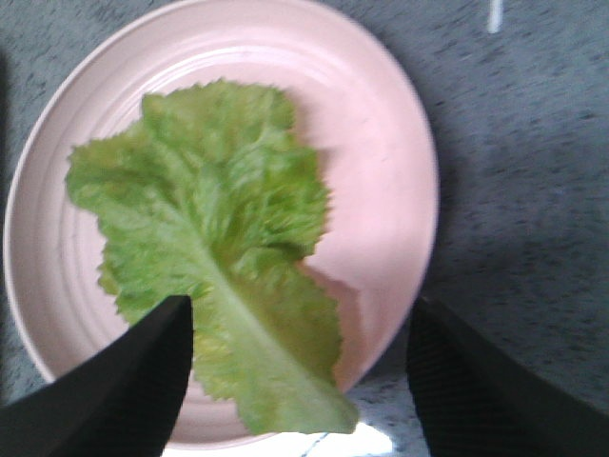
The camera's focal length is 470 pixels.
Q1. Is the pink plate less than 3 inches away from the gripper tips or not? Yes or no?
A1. no

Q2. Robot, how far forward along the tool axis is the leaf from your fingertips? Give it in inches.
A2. roughly 3.8 inches

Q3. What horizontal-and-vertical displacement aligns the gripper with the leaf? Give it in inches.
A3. left by 1.7 inches / up by 0.2 inches

